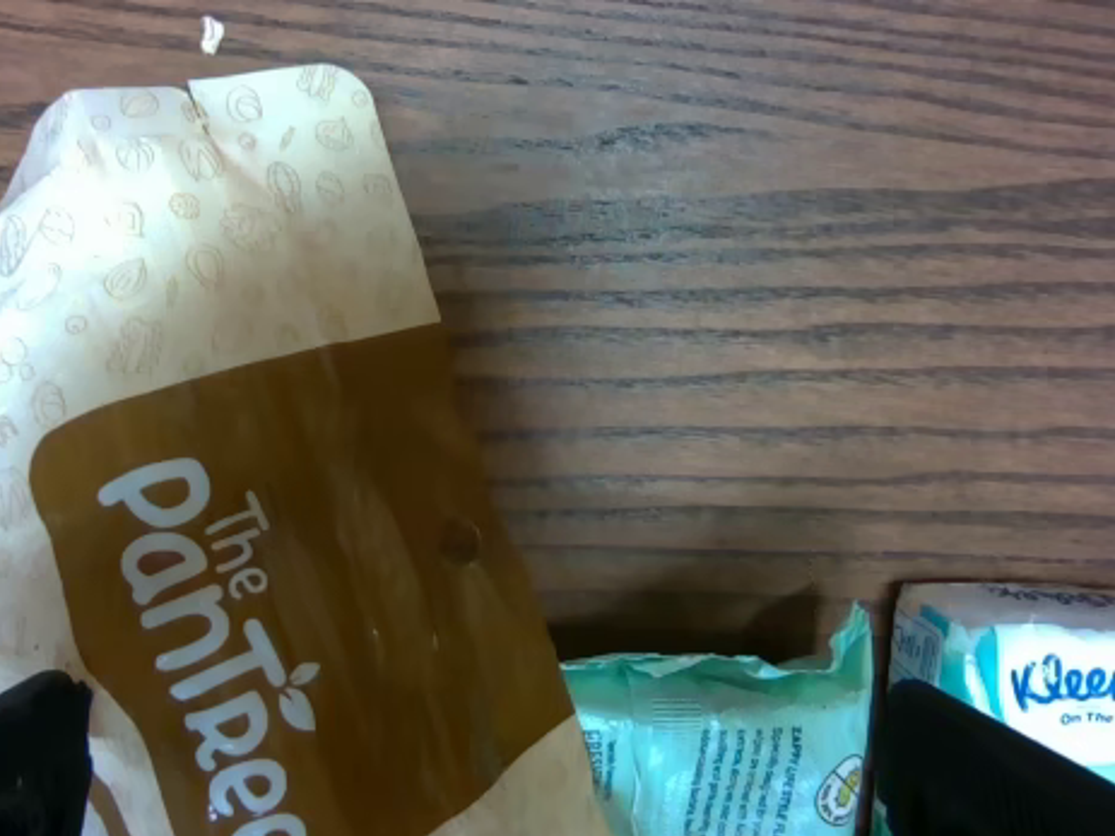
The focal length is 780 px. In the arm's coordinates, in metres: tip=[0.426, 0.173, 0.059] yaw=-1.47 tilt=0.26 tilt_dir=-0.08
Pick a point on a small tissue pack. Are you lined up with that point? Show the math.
Small tissue pack: at (1089, 666)
Spot straight below the gripper: (493, 633)
Offset right in the image ≈ 0.105 m
Offset up in the image ≈ -0.013 m
Image right, in the arm's axes = (cos(yaw), sin(yaw)) = (cos(-1.47), sin(-1.47)) = (0.101, -0.995)
Image up, in the arm's axes = (-sin(yaw), cos(yaw)) = (0.995, 0.101)
Move = offset right × image right + offset up × image up = 0.105 × (0.101, -0.995) + (-0.013) × (0.995, 0.101) = (-0.002, -0.106) m
Target = tip + move = (0.426, 0.173) + (-0.002, -0.106) = (0.424, 0.067) m
Length of the move = √((-0.002)² + (-0.106)²) = 0.106 m
Lined up (within 0.02 m)? 0.106 ≥ 0.02, so no
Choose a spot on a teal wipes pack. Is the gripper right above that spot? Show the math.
Teal wipes pack: at (726, 736)
Spot straight below the gripper: (493, 633)
Offset right in the image ≈ 0.039 m
Offset up in the image ≈ -0.021 m
Image right, in the arm's axes = (cos(yaw), sin(yaw)) = (cos(-1.47), sin(-1.47)) = (0.101, -0.995)
Image up, in the arm's axes = (-sin(yaw), cos(yaw)) = (0.995, 0.101)
Move = offset right × image right + offset up × image up = 0.039 × (0.101, -0.995) + (-0.021) × (0.995, 0.101) = (-0.017, -0.041) m
Target = tip + move = (0.426, 0.173) + (-0.017, -0.041) = (0.409, 0.132) m
Length of the move = √((-0.017)² + (-0.041)²) = 0.044 m
Lined up (within 0.02 m)? 0.044 ≥ 0.02, so no
